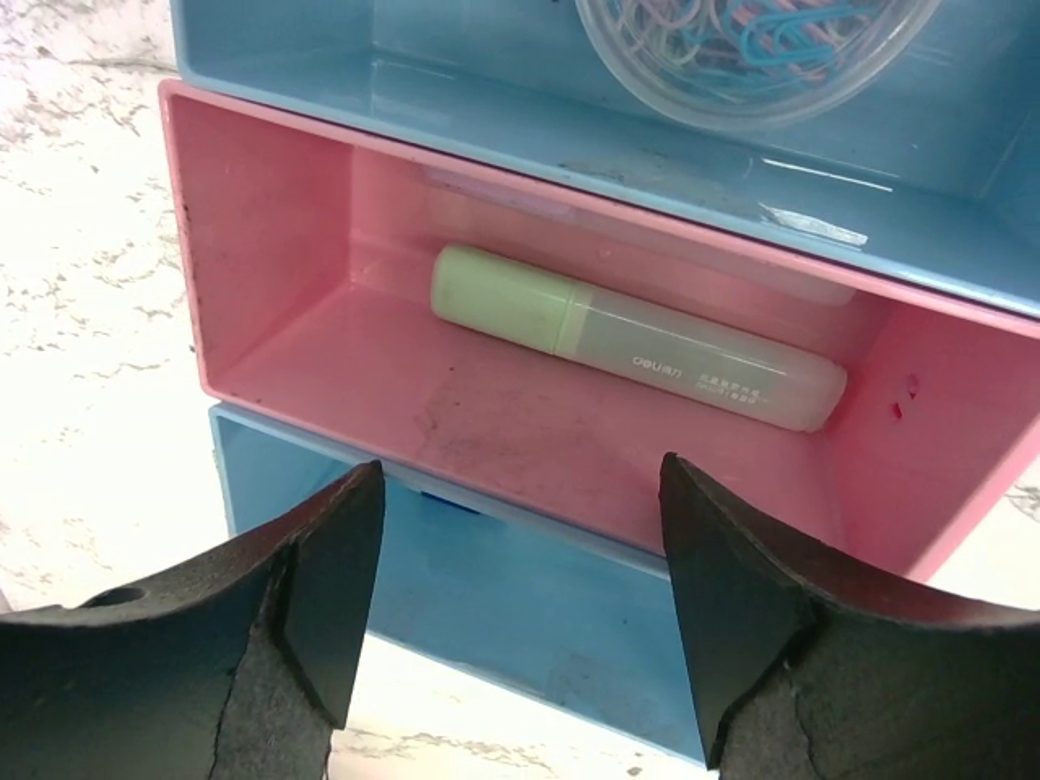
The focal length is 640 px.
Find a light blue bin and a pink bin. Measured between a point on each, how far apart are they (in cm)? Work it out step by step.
Light blue bin: pixel (558, 613), depth ≈ 19.7 cm
Pink bin: pixel (316, 223), depth ≈ 18.3 cm
Gap across the image ≈ 13.7 cm
Depth gap = 19.7 − 18.3 = 1.4 cm
Straight-line distance = √(gap across the image² + depth gap²) = √(13.7² + 1.4²) = 13.8 cm
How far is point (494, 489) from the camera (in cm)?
15.1
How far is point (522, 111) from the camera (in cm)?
14.5
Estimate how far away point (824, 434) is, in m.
0.186
